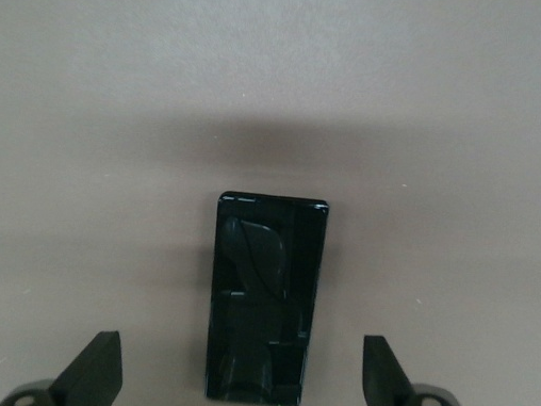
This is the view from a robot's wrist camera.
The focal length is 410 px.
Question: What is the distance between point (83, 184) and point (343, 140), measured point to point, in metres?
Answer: 0.169

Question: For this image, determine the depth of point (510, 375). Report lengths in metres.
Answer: 0.309

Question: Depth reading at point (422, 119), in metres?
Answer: 0.254

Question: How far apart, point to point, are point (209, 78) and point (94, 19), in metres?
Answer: 0.074

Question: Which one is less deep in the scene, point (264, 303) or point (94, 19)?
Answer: point (94, 19)

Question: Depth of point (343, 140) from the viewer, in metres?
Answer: 0.258

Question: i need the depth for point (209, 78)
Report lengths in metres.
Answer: 0.247

